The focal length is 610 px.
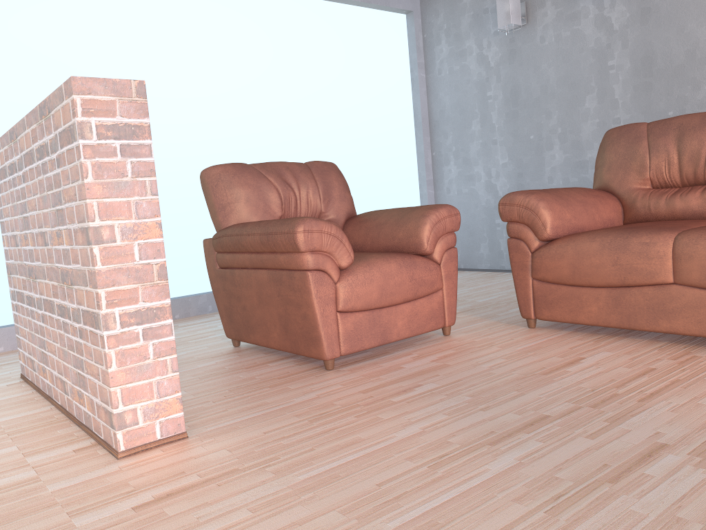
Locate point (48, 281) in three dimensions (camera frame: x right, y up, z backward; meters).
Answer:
(-1.07, -0.06, -2.14)

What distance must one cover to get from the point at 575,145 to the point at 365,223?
2178mm

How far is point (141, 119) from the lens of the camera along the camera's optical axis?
1744mm

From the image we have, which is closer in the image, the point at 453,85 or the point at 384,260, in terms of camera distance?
the point at 384,260

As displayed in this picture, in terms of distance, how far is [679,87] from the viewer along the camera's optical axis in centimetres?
387

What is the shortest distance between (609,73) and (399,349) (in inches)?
108

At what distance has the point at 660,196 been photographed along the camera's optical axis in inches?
116

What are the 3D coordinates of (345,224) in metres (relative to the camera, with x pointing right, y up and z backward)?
(-0.04, 0.22, -3.27)

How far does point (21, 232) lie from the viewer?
2414 mm

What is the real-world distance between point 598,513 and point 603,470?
8.0 inches

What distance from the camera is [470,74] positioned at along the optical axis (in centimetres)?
515

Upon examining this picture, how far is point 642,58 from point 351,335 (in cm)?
295

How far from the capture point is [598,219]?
297 centimetres

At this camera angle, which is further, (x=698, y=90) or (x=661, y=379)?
(x=698, y=90)

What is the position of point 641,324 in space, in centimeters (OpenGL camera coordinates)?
(116, -24, -246)

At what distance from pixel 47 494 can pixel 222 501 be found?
48 centimetres

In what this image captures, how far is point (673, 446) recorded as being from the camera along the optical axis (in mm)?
1490

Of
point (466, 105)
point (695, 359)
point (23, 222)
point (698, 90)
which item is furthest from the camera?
point (466, 105)

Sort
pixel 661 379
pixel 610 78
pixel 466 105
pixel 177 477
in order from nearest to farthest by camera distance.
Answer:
pixel 177 477 → pixel 661 379 → pixel 610 78 → pixel 466 105

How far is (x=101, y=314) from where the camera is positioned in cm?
169

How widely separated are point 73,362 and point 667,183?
9.07ft

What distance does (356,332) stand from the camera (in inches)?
99.2

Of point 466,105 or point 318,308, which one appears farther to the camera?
point 466,105
